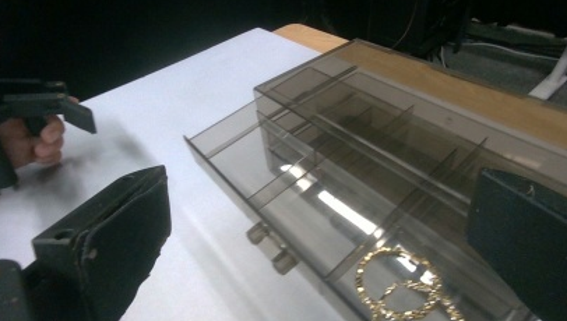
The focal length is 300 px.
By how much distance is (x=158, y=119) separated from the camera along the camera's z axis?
0.42 metres

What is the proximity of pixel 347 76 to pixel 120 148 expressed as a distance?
0.29 m

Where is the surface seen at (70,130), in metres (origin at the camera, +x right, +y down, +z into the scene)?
(-0.301, -0.042, 0.428)

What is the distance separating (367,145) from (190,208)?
0.20 metres

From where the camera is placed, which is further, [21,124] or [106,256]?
[21,124]

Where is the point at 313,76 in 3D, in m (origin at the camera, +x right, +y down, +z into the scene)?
(0.028, -0.078, 0.280)

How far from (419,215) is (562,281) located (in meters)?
0.12

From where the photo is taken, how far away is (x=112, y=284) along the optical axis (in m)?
0.06

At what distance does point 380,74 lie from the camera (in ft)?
0.99

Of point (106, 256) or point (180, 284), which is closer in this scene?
point (106, 256)

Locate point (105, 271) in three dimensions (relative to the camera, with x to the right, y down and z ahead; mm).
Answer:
(-36, 23, 62)

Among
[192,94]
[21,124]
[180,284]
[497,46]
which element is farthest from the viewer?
[497,46]

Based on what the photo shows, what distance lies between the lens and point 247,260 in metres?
0.26

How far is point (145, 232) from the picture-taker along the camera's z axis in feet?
0.24

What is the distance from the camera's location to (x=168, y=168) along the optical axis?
0.35 meters

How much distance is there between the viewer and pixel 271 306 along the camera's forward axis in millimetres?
234

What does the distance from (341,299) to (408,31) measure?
1.54m

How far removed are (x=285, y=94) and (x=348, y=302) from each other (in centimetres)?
17.4

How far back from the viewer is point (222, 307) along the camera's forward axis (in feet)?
0.78

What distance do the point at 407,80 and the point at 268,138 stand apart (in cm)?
14.0

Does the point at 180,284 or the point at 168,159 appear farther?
the point at 168,159

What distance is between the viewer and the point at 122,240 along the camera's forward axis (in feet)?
0.22

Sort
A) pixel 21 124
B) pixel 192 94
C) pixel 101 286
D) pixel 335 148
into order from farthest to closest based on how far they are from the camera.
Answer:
pixel 192 94
pixel 21 124
pixel 335 148
pixel 101 286
